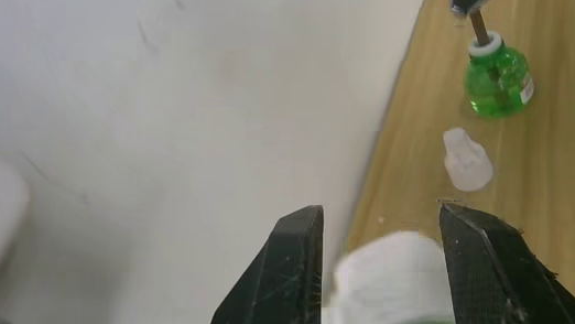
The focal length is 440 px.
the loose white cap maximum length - 4.4 cm
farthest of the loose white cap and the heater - the loose white cap
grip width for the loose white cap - 2.7 cm
